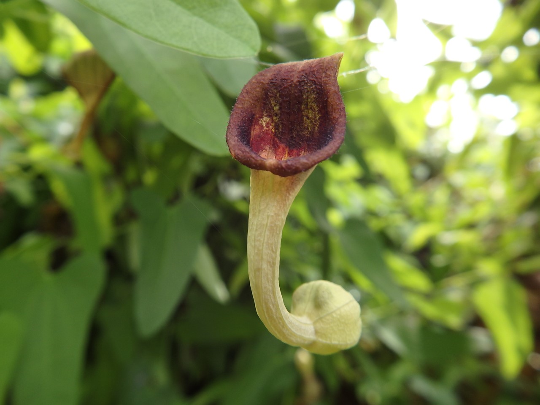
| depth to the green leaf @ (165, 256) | 15.9 centimetres |
